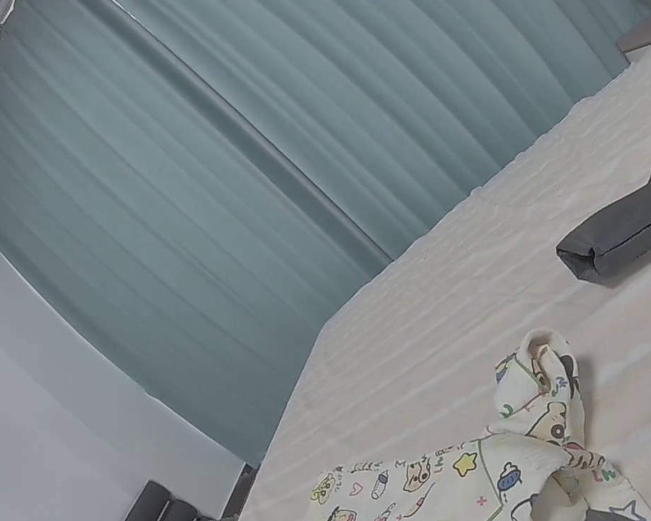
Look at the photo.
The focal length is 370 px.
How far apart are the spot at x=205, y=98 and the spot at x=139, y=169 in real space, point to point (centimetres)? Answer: around 47cm
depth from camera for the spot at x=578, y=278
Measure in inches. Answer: around 14in
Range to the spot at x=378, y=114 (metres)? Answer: around 1.38m
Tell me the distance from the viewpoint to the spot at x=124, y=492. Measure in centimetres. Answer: around 188cm
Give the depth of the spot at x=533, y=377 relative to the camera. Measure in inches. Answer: around 9in
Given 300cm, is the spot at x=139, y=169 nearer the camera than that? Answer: yes
